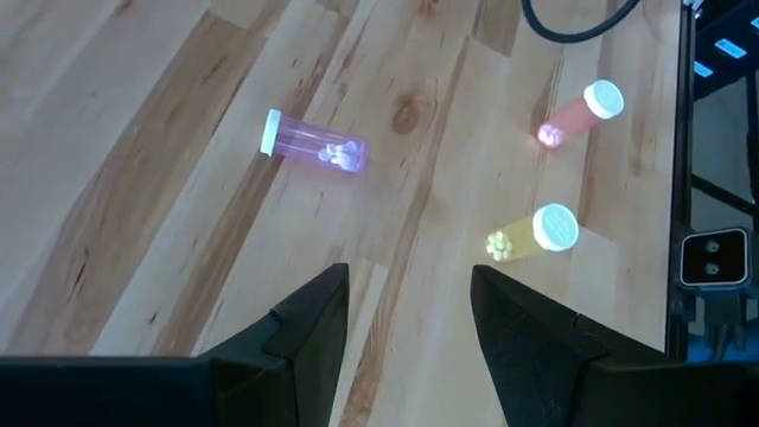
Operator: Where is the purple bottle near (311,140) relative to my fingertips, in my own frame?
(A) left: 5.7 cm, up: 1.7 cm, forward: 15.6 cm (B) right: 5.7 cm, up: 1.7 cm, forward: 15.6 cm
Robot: A
